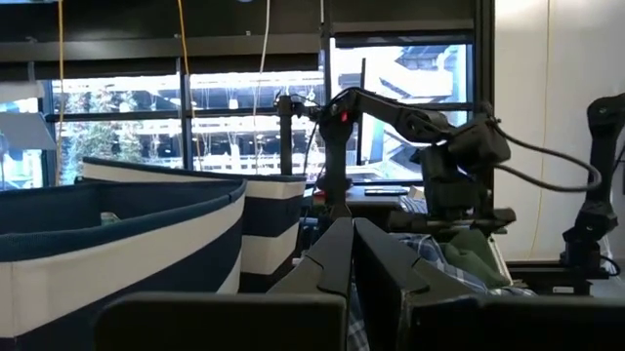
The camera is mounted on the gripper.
Is the distance from the camera to point 413,264 greater than the distance to point 213,136?
(A) No
(B) Yes
(A) No
Depth estimate for point 165,62, please.
(A) 6.2 m
(B) 9.3 m
(C) 2.7 m
(D) 4.1 m
(C) 2.7 m
What depth does the camera see point 183,34 at?
(A) 4.7 m
(B) 2.6 m
(B) 2.6 m
Please give distance of point 413,264 from point 213,136.
(A) 1.4 m
(B) 3.0 m
(C) 0.7 m
(D) 0.3 m
(B) 3.0 m
